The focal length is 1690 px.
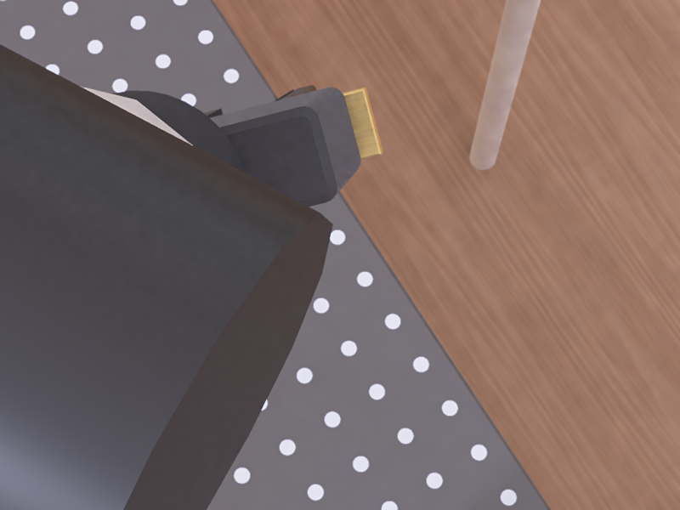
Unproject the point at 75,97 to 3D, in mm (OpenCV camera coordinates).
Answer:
(-51, -31, 328)

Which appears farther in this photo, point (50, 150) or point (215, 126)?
point (215, 126)

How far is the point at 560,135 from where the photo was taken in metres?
1.803

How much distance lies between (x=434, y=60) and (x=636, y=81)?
218 mm

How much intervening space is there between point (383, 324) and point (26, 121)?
67.0 centimetres

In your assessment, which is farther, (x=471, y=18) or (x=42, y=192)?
(x=471, y=18)

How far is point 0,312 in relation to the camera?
292mm

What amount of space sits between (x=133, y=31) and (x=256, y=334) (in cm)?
72.2

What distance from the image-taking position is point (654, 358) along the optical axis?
1.734 meters

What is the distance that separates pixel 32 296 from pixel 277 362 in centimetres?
9.1

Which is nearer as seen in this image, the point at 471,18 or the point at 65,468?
the point at 65,468

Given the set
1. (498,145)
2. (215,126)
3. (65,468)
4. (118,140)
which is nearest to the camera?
(65,468)

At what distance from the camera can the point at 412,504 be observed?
3.097 feet

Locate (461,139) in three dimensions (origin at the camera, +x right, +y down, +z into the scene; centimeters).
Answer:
(12.9, -12.3, 180.1)

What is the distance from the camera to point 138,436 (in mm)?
286

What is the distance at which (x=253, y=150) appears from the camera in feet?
1.554

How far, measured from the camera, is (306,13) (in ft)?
6.042

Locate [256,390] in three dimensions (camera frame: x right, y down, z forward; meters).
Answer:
(-0.018, 0.029, 0.364)

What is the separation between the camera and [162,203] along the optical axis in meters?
0.306

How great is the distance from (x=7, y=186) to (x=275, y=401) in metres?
0.666

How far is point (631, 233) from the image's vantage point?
1.772m

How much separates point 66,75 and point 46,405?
2.456 feet

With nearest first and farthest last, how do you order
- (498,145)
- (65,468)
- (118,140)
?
1. (65,468)
2. (118,140)
3. (498,145)
